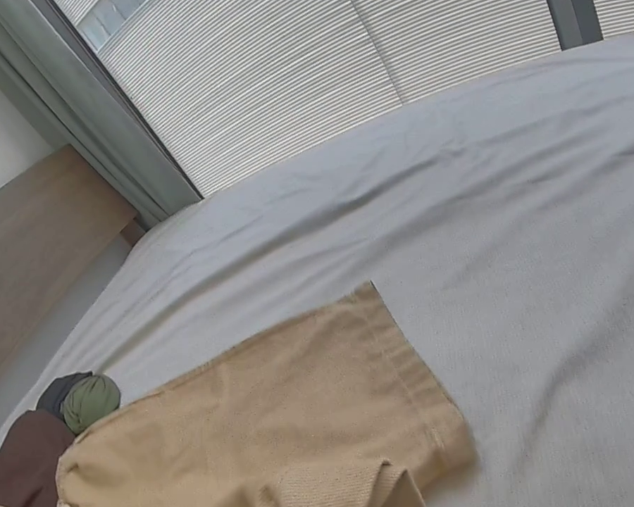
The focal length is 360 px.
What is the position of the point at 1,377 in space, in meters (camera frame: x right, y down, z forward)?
(-0.874, 0.295, 0.754)

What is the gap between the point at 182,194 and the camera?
1345 mm

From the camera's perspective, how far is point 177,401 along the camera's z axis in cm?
39.2

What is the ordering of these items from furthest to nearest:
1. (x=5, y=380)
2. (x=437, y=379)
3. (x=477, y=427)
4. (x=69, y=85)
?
(x=69, y=85) → (x=5, y=380) → (x=437, y=379) → (x=477, y=427)

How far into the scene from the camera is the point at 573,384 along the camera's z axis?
20.7 cm

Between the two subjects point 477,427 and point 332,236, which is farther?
point 332,236

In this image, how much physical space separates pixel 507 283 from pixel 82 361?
0.81 m

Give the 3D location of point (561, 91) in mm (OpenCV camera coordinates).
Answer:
(451, -320, 611)

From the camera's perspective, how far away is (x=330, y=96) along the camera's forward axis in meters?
1.18

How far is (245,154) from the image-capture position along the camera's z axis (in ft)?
4.31

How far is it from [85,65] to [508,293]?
1423mm

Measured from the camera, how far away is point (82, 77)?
107.7 cm

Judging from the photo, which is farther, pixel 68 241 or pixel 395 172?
pixel 68 241

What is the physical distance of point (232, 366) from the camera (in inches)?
15.84

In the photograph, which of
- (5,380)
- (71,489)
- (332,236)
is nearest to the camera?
(71,489)

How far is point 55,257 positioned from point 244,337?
966mm

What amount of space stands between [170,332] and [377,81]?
3.209 ft

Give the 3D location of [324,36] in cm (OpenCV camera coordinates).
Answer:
(3.0, -66.6, 108.3)

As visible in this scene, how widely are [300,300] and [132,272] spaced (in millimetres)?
775

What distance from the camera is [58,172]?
115.4 cm

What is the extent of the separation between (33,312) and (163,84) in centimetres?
87.1

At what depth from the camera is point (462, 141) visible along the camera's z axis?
612mm
